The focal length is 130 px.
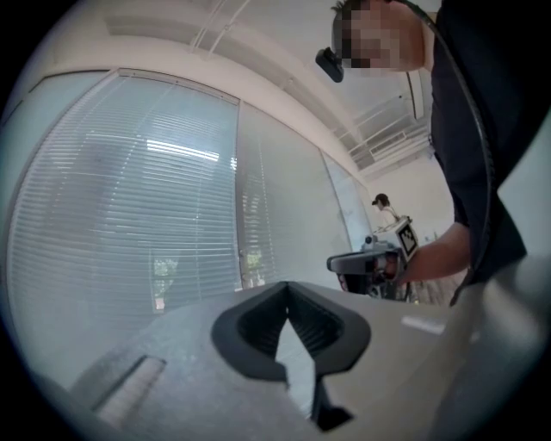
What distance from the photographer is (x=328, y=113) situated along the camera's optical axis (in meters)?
1.87

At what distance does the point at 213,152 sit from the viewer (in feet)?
1.79

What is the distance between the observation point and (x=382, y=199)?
145.1 centimetres

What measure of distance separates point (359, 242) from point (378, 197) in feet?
2.50

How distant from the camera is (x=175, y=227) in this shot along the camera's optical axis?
0.38 metres

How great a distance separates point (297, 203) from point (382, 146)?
297.9cm

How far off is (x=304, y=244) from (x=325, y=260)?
0.21 metres

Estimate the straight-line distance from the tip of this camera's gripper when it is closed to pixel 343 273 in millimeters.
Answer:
127

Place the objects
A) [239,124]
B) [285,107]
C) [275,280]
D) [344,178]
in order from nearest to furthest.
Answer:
[275,280] < [239,124] < [285,107] < [344,178]

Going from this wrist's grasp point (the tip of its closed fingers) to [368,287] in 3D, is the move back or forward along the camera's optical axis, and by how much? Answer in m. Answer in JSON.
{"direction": "forward", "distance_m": 0.099}

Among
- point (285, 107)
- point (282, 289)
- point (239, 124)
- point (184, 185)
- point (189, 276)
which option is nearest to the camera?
point (282, 289)

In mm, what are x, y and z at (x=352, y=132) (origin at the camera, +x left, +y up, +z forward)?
(-1556, 1815, 2219)

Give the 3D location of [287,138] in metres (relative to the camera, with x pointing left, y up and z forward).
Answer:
(-0.081, 0.687, 1.008)

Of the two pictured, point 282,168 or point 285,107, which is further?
point 285,107

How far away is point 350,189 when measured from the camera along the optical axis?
167.1cm

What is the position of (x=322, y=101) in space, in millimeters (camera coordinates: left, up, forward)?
(-721, 1929, 1642)

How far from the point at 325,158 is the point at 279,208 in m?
1.11

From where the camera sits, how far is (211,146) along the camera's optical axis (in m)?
0.55

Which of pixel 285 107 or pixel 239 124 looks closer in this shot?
pixel 239 124

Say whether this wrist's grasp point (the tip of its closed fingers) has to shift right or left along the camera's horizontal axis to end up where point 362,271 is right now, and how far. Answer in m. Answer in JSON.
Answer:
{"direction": "right", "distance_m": 0.128}

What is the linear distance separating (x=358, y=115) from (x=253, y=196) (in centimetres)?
275.7

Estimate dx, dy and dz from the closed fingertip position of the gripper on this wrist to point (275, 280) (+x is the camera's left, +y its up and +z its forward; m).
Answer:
(0.019, -0.219, 0.428)

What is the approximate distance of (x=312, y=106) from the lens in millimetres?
1755

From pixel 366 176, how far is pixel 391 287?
335.6 centimetres

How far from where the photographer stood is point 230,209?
0.52 m

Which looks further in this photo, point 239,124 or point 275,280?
point 239,124

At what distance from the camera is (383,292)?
18.4cm
